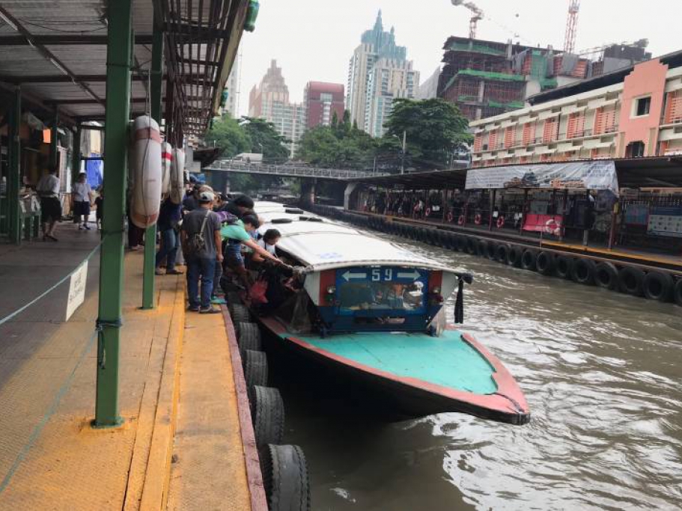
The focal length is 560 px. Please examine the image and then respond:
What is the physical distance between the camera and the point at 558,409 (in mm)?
6723

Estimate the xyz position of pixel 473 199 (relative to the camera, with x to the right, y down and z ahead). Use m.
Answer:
(7.96, -3.37, 33.67)

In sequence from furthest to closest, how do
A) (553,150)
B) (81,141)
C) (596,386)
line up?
(553,150) → (81,141) → (596,386)

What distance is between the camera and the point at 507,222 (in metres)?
28.3

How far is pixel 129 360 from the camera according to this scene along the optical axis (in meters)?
4.47

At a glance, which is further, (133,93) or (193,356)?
(133,93)

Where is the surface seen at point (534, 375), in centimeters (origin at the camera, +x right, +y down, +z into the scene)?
(274, 171, 792)

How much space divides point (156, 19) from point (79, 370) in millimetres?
3679

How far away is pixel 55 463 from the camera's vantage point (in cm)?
291

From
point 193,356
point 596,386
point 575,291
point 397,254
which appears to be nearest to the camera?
point 193,356

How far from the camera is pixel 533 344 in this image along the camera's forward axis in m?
9.69

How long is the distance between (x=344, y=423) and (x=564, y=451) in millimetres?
2261

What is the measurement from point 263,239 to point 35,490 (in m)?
4.79

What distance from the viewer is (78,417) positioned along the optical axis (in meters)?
3.44

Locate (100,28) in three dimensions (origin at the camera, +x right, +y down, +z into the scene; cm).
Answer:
(-282, -267, 666)

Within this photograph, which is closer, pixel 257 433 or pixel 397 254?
pixel 257 433

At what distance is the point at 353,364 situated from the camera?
5014mm

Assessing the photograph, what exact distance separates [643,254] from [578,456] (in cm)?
1322

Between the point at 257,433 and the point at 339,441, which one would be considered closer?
the point at 257,433

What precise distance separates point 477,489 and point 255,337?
107 inches

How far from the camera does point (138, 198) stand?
3248 millimetres

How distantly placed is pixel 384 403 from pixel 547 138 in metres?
44.3

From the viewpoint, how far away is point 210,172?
7413 centimetres
